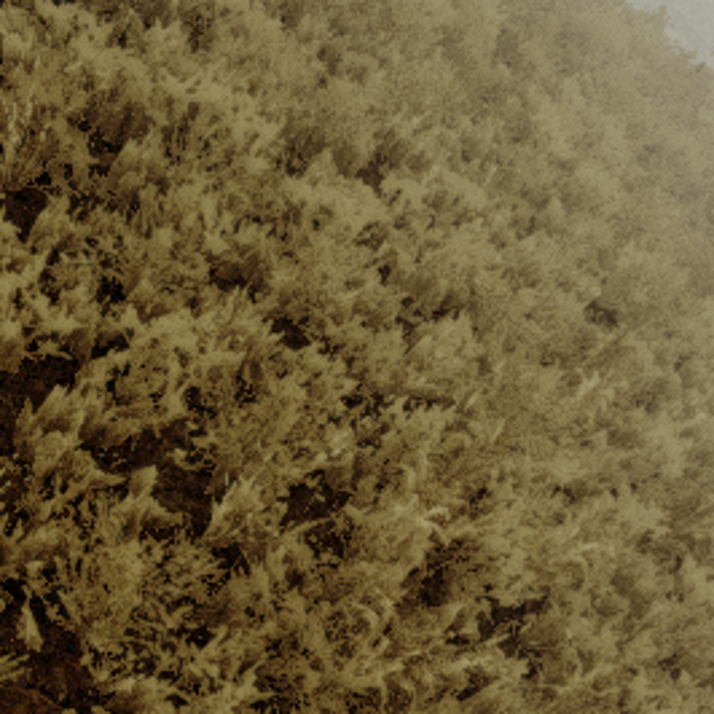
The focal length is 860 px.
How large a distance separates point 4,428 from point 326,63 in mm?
3849

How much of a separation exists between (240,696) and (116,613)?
54 cm

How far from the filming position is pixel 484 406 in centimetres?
516

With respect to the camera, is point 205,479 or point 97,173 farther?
point 97,173

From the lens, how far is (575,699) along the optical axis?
12.5ft

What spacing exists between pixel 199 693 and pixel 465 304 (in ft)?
10.8

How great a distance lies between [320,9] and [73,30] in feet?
6.68

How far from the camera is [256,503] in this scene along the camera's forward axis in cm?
388

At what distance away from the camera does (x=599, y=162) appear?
7.88 meters

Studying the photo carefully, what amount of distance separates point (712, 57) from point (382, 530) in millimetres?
13724

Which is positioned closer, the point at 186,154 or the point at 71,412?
the point at 71,412

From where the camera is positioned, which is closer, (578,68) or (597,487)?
(597,487)

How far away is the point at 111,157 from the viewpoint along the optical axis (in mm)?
4977

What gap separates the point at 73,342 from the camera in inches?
164

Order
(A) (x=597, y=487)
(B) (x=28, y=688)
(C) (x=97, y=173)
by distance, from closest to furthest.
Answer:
(B) (x=28, y=688), (C) (x=97, y=173), (A) (x=597, y=487)

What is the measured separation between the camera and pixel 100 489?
3.84 metres

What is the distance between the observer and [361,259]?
5.24 m

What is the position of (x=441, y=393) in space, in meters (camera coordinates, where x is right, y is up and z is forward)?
(0.52, -0.23, 5.02)

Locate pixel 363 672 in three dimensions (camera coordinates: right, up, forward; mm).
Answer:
(37, -1214, 3217)

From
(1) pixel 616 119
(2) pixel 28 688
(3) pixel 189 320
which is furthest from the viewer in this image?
(1) pixel 616 119

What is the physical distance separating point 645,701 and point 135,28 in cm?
479

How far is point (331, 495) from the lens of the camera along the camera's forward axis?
4.49m

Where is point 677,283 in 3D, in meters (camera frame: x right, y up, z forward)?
(2.62, 0.58, 6.76)
